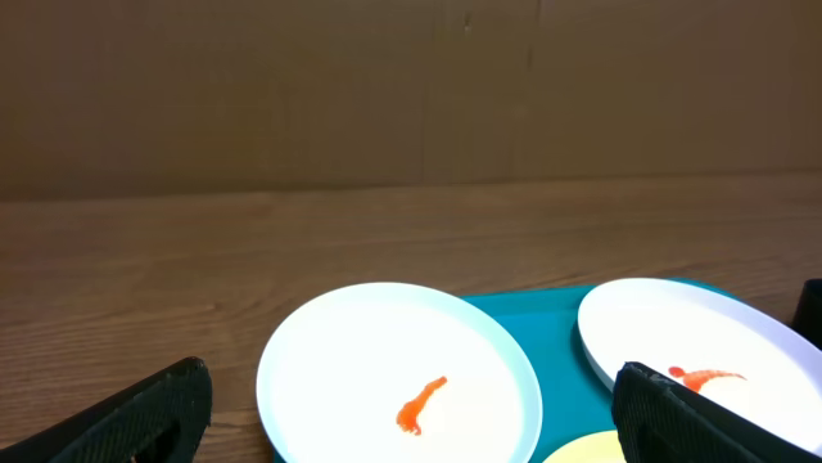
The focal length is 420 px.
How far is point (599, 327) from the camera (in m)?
0.353
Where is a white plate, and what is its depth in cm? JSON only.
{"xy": [380, 336], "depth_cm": 32.5}
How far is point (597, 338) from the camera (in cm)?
34.0
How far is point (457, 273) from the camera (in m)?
0.439
